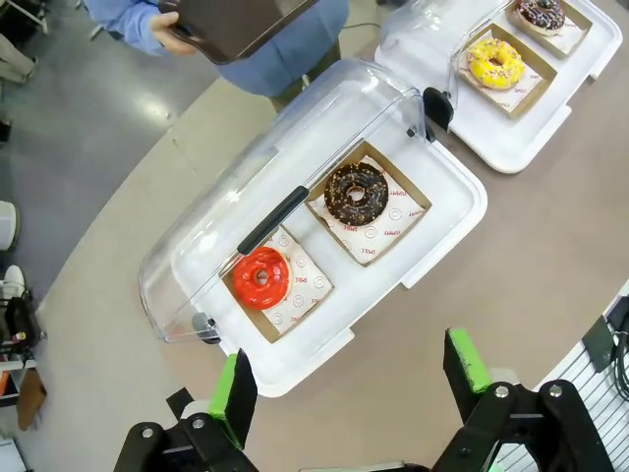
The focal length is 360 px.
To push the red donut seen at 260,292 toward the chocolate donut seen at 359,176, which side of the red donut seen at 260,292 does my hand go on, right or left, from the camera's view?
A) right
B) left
B) left
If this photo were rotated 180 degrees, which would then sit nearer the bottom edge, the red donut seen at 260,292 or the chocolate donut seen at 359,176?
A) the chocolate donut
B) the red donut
A) the chocolate donut
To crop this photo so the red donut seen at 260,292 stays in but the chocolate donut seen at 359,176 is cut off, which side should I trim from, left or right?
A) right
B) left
A) right
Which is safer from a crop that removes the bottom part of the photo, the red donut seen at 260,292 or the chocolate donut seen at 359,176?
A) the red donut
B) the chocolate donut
B) the chocolate donut
